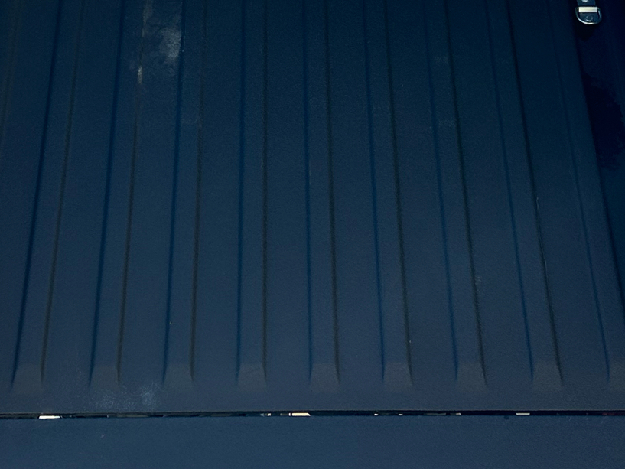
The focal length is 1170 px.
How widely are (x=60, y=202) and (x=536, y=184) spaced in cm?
121

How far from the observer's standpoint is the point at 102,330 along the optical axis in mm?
2767

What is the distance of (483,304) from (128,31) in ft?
4.08

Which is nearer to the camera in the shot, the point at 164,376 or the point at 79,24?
the point at 164,376

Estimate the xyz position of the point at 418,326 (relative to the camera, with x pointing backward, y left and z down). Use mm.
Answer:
(-2783, -249, 216)

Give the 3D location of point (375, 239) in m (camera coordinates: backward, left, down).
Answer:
(-2.91, -0.16, 0.01)

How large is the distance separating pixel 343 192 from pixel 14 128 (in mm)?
878

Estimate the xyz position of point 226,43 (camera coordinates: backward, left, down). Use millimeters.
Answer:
(-3209, 238, -531)

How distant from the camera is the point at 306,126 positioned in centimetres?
309

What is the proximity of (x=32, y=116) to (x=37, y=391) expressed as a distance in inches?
30.5

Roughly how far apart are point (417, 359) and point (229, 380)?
1.44 feet

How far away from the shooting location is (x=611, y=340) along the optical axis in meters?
2.77

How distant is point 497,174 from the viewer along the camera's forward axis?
3.00 m

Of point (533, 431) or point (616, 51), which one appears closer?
point (533, 431)

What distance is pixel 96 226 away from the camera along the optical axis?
9.53 ft

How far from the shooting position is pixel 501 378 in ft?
8.92

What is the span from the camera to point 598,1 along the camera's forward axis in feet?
10.7

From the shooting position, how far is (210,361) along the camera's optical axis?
2.74m

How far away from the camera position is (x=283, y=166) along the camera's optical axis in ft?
9.91

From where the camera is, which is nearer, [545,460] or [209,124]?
[545,460]

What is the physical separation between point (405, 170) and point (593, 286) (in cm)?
55
